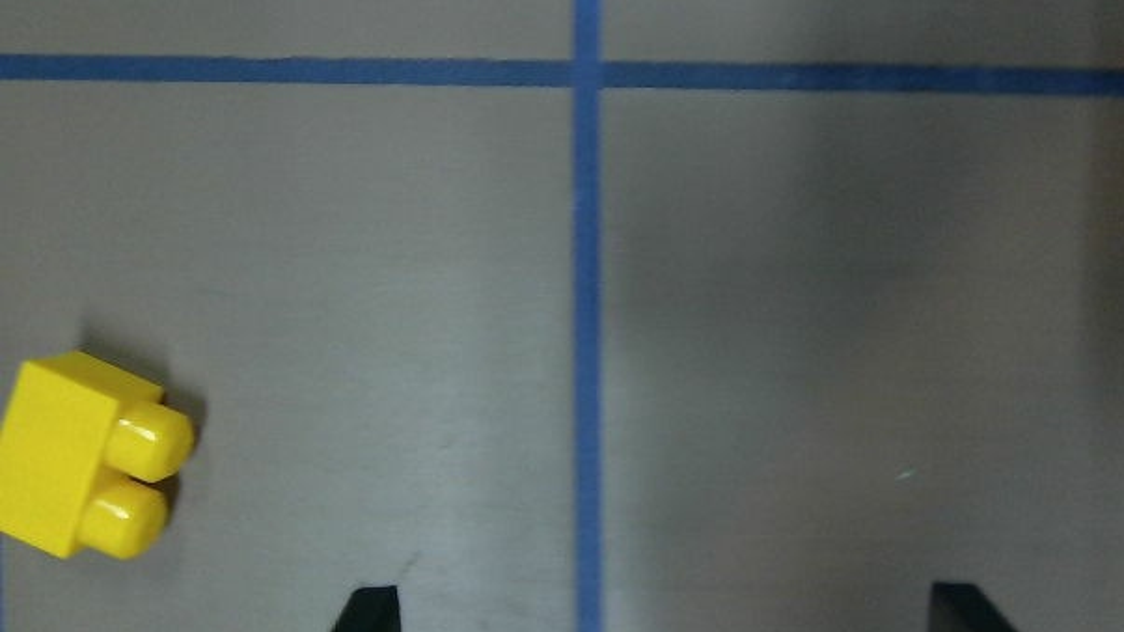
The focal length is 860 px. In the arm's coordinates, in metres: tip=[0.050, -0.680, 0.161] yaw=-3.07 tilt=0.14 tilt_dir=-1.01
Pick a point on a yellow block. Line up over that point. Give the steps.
Yellow block: pixel (88, 431)
Where the gripper would land: (668, 440)
Gap right in the picture ≈ -0.214 m
Gap up in the picture ≈ 0.009 m
Picture right, in the arm's axes = (cos(yaw), sin(yaw)) = (cos(-3.07), sin(-3.07)) = (-0.997, -0.072)
Picture up, in the arm's axes = (-sin(yaw), cos(yaw)) = (0.072, -0.997)
Move = gap right · picture right + gap up · picture up = -0.214 · (-0.997, -0.072) + 0.009 · (0.072, -0.997) = (0.214, 0.006) m
New position = tip + move = (0.050, -0.680) + (0.214, 0.006) = (0.264, -0.674) m
Distance to move = √(0.214² + 0.006²) = 0.214 m
Already lined up (within 0.02 m)? 0.214 ≥ 0.02, so no
